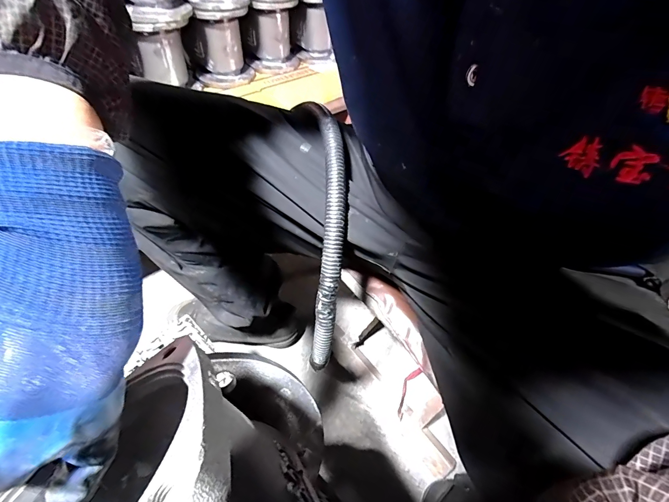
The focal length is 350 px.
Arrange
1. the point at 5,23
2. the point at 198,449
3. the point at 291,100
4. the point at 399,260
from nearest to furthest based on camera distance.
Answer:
the point at 198,449 < the point at 5,23 < the point at 399,260 < the point at 291,100

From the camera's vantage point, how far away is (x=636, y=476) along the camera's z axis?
0.347ft

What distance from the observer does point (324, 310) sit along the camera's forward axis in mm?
344

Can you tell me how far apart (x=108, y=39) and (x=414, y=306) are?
323 millimetres

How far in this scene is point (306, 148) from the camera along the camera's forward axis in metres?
0.367

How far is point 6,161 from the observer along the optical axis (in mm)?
140

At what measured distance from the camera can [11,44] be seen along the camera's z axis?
156mm

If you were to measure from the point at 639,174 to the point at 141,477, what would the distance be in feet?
1.042

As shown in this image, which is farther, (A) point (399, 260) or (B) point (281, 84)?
(B) point (281, 84)

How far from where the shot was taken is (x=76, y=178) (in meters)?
0.154

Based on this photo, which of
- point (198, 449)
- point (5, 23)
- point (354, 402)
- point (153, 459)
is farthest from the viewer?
point (354, 402)

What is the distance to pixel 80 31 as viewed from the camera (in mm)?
171

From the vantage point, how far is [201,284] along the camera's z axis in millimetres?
453

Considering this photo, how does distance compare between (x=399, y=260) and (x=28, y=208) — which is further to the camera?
(x=399, y=260)

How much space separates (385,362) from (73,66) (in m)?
0.598

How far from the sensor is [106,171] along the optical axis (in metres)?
0.166

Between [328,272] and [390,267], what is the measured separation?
2.51 inches

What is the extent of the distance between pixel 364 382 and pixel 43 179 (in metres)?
0.529

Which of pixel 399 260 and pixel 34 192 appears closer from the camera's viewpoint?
pixel 34 192

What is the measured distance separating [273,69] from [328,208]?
1.008 metres

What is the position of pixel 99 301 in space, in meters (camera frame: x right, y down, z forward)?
(-0.104, 0.022, 0.153)

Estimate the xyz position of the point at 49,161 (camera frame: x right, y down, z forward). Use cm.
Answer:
(-12.1, -3.8, 14.7)

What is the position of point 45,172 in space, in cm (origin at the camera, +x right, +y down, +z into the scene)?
(-12.2, -3.3, 14.6)
